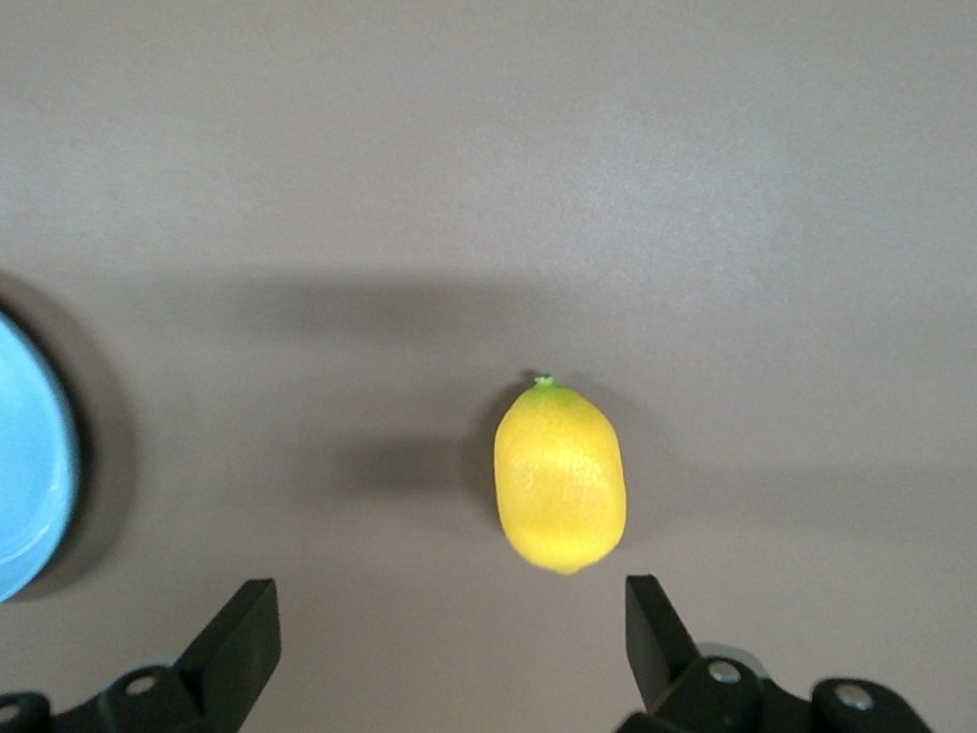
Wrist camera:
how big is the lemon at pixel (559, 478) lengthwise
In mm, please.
85 millimeters.
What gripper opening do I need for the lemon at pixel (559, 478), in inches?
2.2 inches.
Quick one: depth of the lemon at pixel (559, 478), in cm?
24.5 centimeters.
